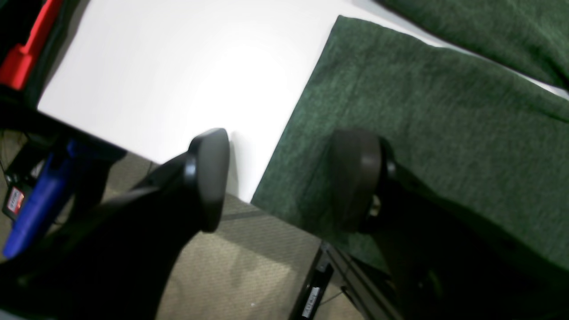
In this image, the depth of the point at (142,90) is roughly 12.2 centimetres.
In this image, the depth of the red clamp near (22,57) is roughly 11.7 centimetres.
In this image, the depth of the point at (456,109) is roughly 12.3 centimetres.
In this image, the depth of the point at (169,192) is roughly 7.3 centimetres.
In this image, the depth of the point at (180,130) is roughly 12.1 centimetres.
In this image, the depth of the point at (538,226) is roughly 12.0 centimetres.
